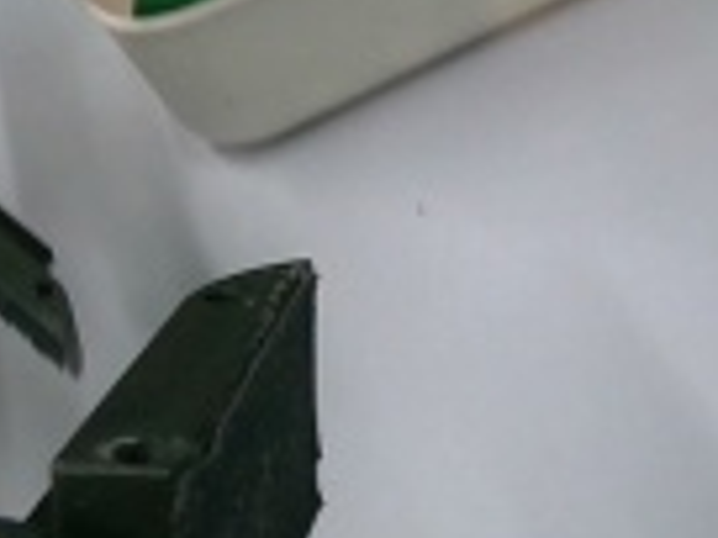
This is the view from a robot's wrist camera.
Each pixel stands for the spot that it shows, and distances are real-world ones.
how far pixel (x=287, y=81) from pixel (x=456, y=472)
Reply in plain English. Between pixel (x=287, y=81) and pixel (x=456, y=472), the distance is 0.112 meters.
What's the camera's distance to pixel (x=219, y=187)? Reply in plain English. The estimated depth of pixel (x=219, y=187) from the camera is 0.301 meters.
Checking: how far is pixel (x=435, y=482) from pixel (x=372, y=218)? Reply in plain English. The straight-line distance between pixel (x=435, y=482) and pixel (x=372, y=218) is 0.076 meters.
